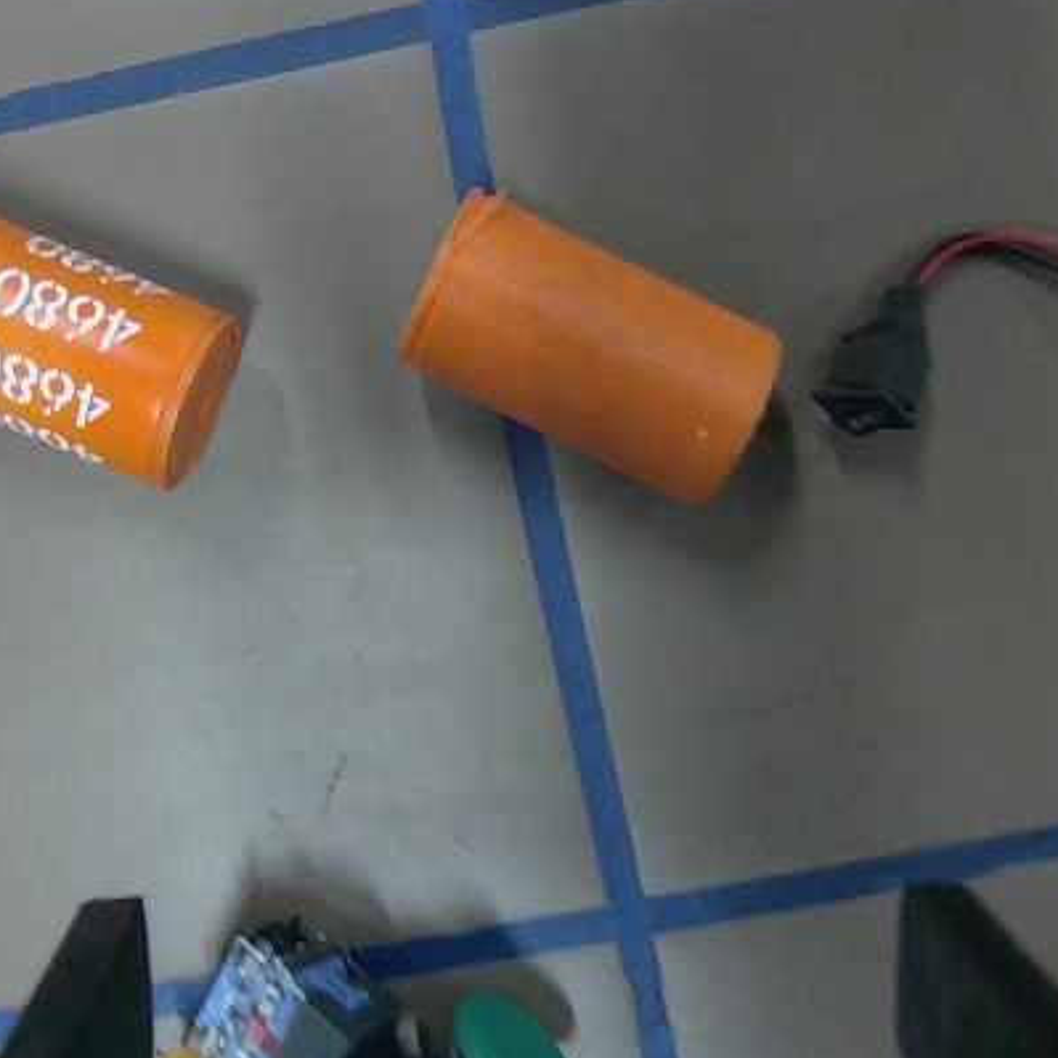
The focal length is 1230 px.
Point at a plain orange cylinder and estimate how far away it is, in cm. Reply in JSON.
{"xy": [579, 343], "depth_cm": 27.4}
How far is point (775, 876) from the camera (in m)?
0.328
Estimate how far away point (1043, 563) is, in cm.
31.8
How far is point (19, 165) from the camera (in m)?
0.319
